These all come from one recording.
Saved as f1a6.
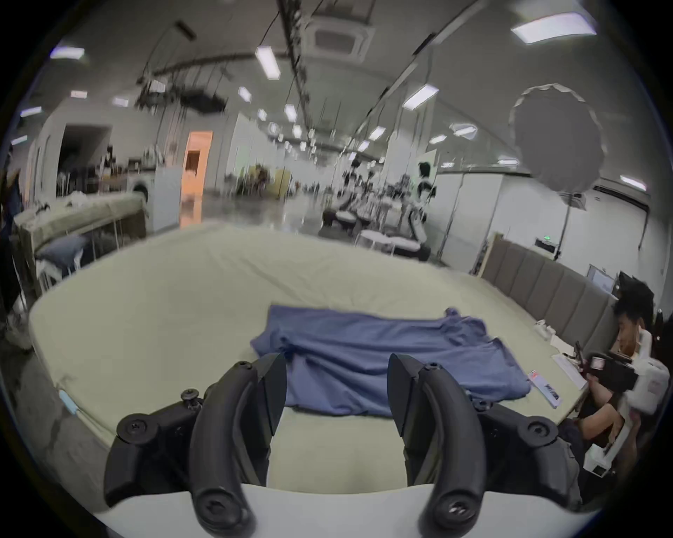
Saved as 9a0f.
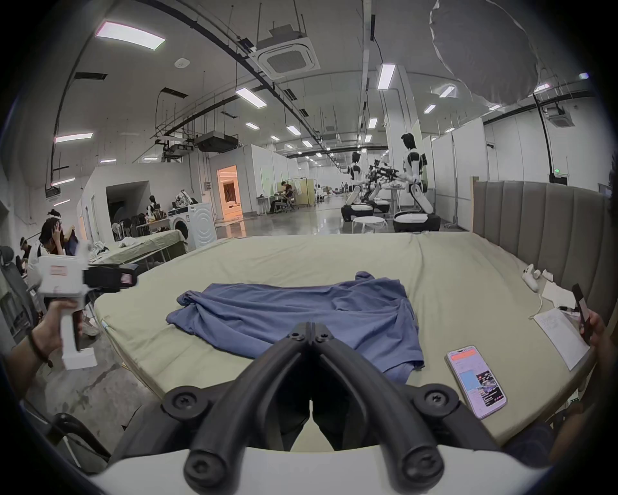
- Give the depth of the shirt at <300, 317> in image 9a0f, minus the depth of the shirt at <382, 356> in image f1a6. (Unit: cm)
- 5.7 centimeters.
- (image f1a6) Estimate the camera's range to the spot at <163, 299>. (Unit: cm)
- 33.0 centimeters.
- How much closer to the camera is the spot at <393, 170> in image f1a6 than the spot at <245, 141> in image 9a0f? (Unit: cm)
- 240.9 centimeters.
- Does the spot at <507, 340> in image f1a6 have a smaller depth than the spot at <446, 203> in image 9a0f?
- Yes.
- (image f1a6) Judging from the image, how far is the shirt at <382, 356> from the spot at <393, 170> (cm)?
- 649.6 centimeters.
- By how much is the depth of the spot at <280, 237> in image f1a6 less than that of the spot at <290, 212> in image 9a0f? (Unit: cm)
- 623.6 centimeters.
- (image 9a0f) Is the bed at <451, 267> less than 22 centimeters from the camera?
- No.
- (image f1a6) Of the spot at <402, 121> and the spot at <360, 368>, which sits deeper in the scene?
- The spot at <402, 121>.
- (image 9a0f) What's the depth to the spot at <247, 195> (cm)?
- 747.4 centimeters.
